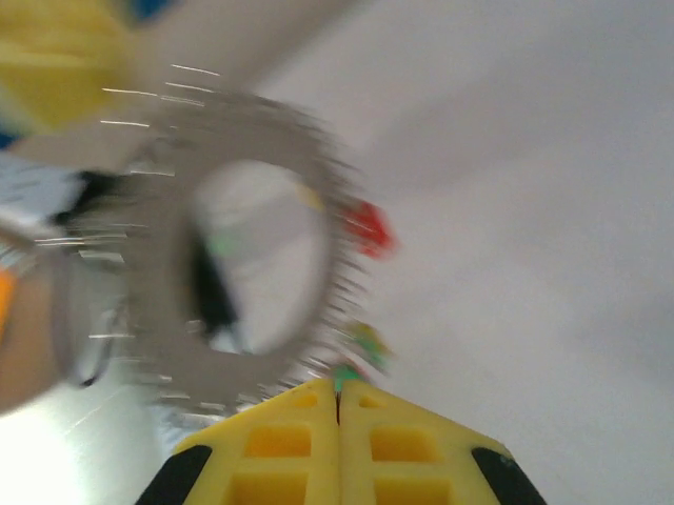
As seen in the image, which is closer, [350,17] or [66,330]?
[66,330]

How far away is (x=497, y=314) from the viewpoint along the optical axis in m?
0.31

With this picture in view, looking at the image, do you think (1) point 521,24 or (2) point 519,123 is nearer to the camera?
(2) point 519,123

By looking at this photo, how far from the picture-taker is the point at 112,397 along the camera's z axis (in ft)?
1.46

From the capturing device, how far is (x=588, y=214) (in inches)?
12.42

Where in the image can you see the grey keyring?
(158, 337)

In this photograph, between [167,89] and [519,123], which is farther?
[167,89]

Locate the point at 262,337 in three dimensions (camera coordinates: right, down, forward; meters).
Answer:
(-0.069, 0.081, 0.394)

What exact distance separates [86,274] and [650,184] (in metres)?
0.65

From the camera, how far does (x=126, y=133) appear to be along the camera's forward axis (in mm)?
657

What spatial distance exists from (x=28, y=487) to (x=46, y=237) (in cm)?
27.9

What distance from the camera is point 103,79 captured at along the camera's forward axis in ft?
0.38

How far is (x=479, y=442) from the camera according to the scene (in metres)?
0.07

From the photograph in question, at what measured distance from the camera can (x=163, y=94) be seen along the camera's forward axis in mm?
640

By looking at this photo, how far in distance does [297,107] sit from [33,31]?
0.46 meters

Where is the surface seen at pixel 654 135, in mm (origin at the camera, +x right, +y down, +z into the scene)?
(252, -92, 322)

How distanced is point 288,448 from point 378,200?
355 millimetres

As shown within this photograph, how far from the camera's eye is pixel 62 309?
0.56 meters
